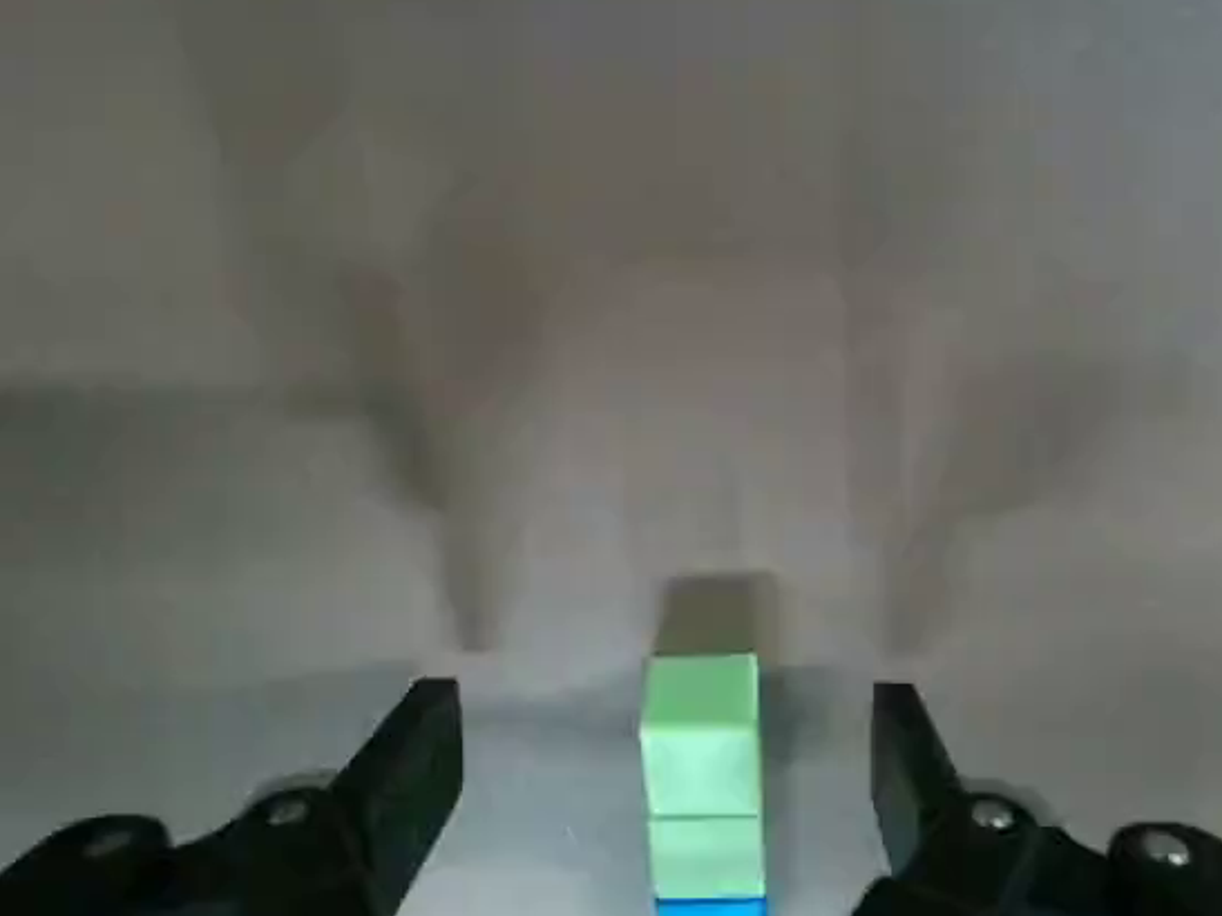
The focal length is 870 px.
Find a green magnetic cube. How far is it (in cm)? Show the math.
Position in the image: (700, 740)
Edges: (700, 657), (700, 816)
Apparent size = 816 - 657 = 159 px
Physical size ≈ 2.6 cm
Distance = focal length * physical size / apparent size = 870 * 2.6 / 159 = 14.2 cm
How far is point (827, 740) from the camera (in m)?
0.166
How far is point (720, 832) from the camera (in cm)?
14.5
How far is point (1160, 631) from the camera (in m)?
0.155
